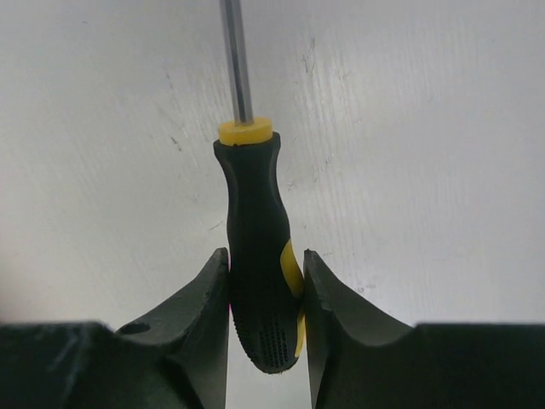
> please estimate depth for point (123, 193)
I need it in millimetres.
Its depth is about 259 millimetres.
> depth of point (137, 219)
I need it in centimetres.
I'd estimate 26.9 centimetres.
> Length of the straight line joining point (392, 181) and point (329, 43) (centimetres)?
Close to 10.2 centimetres.
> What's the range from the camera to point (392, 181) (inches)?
Depth: 10.2 inches.
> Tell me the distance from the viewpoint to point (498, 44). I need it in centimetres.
I'd say 22.4 centimetres.
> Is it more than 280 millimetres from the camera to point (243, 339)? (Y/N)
N.
